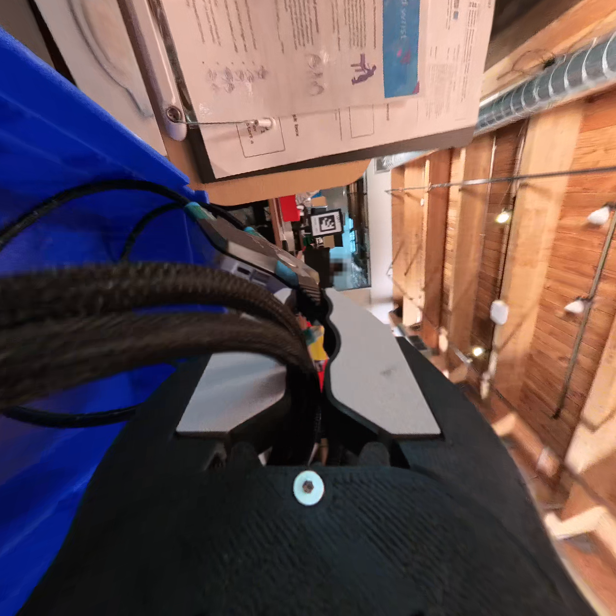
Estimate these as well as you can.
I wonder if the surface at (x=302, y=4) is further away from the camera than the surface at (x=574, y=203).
No.
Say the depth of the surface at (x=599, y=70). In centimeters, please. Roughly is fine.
151
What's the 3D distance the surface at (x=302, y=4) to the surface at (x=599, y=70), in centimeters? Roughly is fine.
240
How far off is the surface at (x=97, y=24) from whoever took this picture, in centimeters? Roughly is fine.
26
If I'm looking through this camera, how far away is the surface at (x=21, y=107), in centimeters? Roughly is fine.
12
